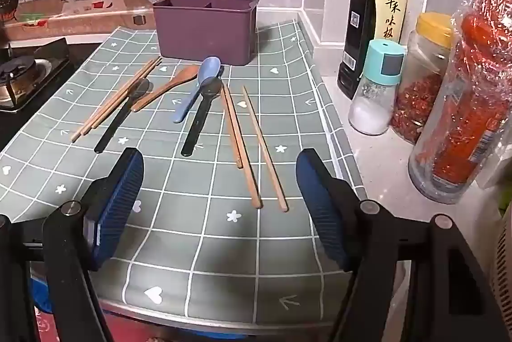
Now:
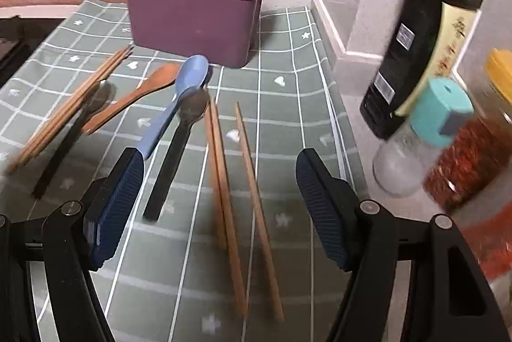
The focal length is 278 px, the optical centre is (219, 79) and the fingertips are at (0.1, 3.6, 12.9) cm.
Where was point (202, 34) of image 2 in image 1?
[214, 44]
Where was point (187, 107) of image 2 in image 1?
[207, 89]
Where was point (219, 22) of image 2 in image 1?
[226, 33]
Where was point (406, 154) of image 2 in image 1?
[370, 101]
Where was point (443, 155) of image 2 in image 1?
[401, 100]
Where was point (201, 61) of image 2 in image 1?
[215, 61]
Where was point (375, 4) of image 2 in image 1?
[335, 3]
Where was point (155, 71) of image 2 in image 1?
[181, 71]
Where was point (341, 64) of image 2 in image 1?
[317, 51]
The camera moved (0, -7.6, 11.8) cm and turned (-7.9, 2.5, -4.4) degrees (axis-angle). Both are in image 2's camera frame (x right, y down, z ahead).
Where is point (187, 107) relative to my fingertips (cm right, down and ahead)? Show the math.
Same point in image 1: (207, 89)
Lens distortion: small
Corrected for the turn = (207, 89) rotated by (7.9, -2.5, 4.4) degrees = (195, 49)
Parallax in y = 49 - 107 = -58 px
Pixels from centre = 49 - 79 = -30 px
Depth = (focal length × move down - pixels from centre × move ahead) / parallax = (278 × (-7.6) - (-30) × 11.8) / (-58) = (-2112.8 - (-354)) / (-58) = -1758.8 / (-58) = 30.3 cm
Right of the camera = (x - centre x) × depth / focal length = (187 - 219) × 30.3 / 278 = -3.5 cm
Down from the camera = (y - centre y) × depth / focal length = (107 - 79) × 30.3 / 278 = 3.1 cm
From the fingertips = (right, down, depth) - fingertips = (-3.5, 3.1, 30.3) - (0.1, 3.6, 12.9) = (-3.6, -0.5, 17.4) cm
Between the fingers? no
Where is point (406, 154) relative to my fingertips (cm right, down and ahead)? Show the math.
Same point in image 1: (370, 101)
Lens distortion: too large to triangulate
Estimated depth ≈ 20.5 cm
Right of the camera ≈ 17.1 cm
Down from the camera ≈ 6.8 cm
From the fingertips = (right, down, depth) - fingertips = (17.1, 6.8, 20.5) - (0.1, 3.6, 12.9) = (17.0, 3.2, 7.6) cm
Between the fingers? no
